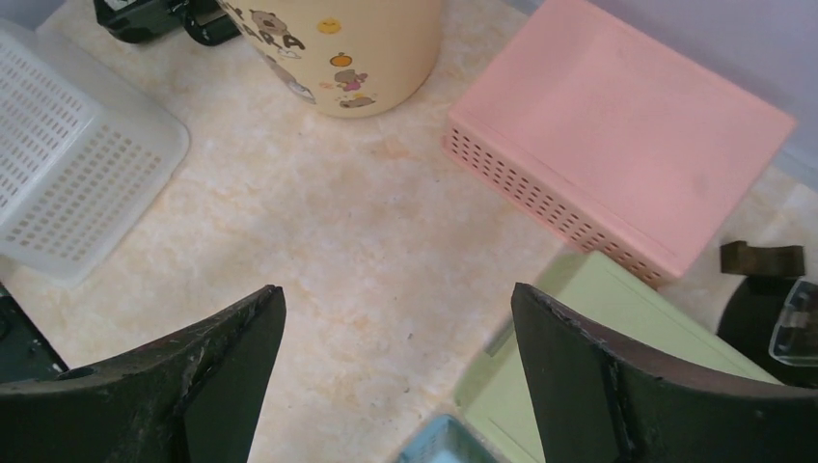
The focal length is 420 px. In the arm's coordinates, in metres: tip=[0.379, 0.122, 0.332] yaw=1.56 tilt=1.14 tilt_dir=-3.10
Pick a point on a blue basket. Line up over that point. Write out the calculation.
Blue basket: pixel (444, 444)
Where the gripper would land: (436, 329)
Offset right in the image ≈ 0.008 m
Offset up in the image ≈ -0.102 m
Image right, in the arm's axes = (cos(yaw), sin(yaw)) = (cos(1.56), sin(1.56)) = (0.011, 1.000)
Image up, in the arm's axes = (-sin(yaw), cos(yaw)) = (-1.000, 0.011)
Move = offset right × image right + offset up × image up = 0.008 × (0.011, 1.000) + (-0.102) × (-1.000, 0.011) = (0.102, 0.007) m
Target = tip + move = (0.379, 0.122) + (0.102, 0.007) = (0.481, 0.129) m
Distance to move = √(0.102² + 0.007²) = 0.102 m
Lined up already (within 0.02 m)? 0.102 ≥ 0.02, so no
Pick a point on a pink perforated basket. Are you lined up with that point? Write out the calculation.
Pink perforated basket: pixel (617, 140)
Where the gripper would land: (436, 329)
Offset right in the image ≈ 0.178 m
Offset up in the image ≈ 0.171 m
Image right, in the arm's axes = (cos(yaw), sin(yaw)) = (cos(1.56), sin(1.56)) = (0.011, 1.000)
Image up, in the arm's axes = (-sin(yaw), cos(yaw)) = (-1.000, 0.011)
Move = offset right × image right + offset up × image up = 0.178 × (0.011, 1.000) + 0.171 × (-1.000, 0.011) = (-0.169, 0.180) m
Target = tip + move = (0.379, 0.122) + (-0.169, 0.180) = (0.210, 0.302) m
Distance to move = √((-0.169)² + 0.180²) = 0.247 m
Lined up (within 0.02 m)? 0.247 ≥ 0.02, so no
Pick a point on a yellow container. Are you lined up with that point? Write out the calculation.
Yellow container: pixel (350, 50)
Where the gripper would land: (436, 329)
Offset right in the image ≈ -0.069 m
Offset up in the image ≈ 0.241 m
Image right, in the arm's axes = (cos(yaw), sin(yaw)) = (cos(1.56), sin(1.56)) = (0.011, 1.000)
Image up, in the arm's axes = (-sin(yaw), cos(yaw)) = (-1.000, 0.011)
Move = offset right × image right + offset up × image up = -0.069 × (0.011, 1.000) + 0.241 × (-1.000, 0.011) = (-0.242, -0.066) m
Target = tip + move = (0.379, 0.122) + (-0.242, -0.066) = (0.137, 0.056) m
Distance to move = √((-0.242)² + (-0.066)²) = 0.251 m
Lined up (within 0.02 m)? 0.251 ≥ 0.02, so no
